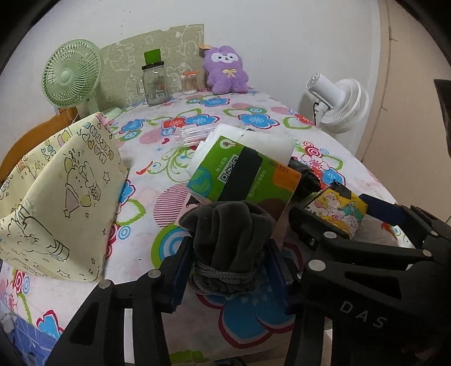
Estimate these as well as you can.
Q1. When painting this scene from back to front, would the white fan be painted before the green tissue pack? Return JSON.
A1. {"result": "yes"}

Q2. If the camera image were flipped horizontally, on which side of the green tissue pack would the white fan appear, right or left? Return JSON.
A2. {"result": "left"}

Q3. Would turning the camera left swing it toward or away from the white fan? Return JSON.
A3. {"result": "away from"}

